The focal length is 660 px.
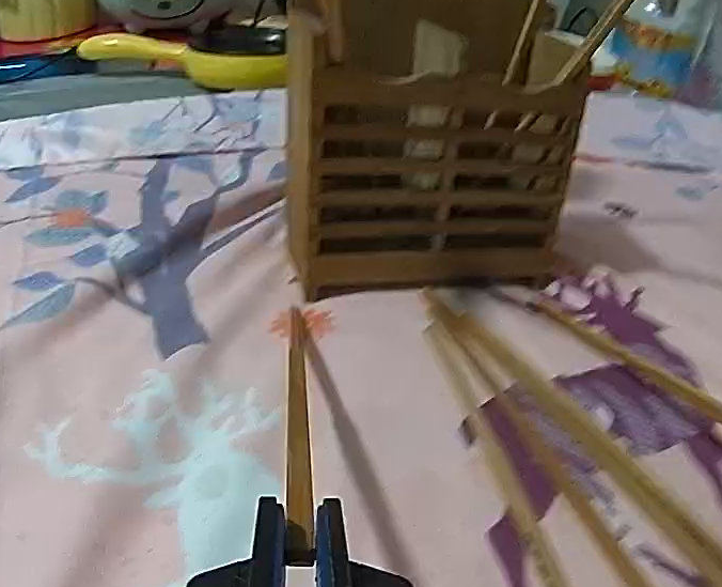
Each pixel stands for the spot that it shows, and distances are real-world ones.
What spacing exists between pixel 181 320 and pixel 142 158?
0.709ft

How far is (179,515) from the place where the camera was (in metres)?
0.211

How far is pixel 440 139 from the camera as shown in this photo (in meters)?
0.310

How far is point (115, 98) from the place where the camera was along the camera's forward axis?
2.092ft

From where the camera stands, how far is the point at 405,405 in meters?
0.273

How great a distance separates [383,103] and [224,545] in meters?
0.200

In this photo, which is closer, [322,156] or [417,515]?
[417,515]

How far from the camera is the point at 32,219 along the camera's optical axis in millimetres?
377

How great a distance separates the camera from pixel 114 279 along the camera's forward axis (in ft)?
1.052

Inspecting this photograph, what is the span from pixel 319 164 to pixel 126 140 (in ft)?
0.778

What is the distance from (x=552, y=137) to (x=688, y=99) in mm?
573

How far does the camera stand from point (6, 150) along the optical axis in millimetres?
463

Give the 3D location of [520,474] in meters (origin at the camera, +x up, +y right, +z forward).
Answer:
(-0.069, 0.063, 0.245)

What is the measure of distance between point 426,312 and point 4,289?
220 millimetres

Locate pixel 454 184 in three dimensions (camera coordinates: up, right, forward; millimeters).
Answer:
(56, 48, 332)

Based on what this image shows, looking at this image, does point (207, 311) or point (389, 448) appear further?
point (207, 311)

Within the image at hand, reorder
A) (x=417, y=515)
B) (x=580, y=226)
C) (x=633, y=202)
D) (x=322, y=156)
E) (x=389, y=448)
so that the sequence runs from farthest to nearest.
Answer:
(x=633, y=202)
(x=580, y=226)
(x=322, y=156)
(x=389, y=448)
(x=417, y=515)

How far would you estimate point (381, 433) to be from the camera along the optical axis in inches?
10.14

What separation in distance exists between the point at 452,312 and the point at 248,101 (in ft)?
1.095

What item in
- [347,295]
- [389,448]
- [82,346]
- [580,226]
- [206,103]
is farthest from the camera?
[206,103]

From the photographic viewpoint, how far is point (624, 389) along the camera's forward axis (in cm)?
29.6

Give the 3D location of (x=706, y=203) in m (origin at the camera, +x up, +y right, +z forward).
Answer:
(0.084, 0.304, 0.518)

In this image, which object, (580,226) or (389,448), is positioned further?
(580,226)
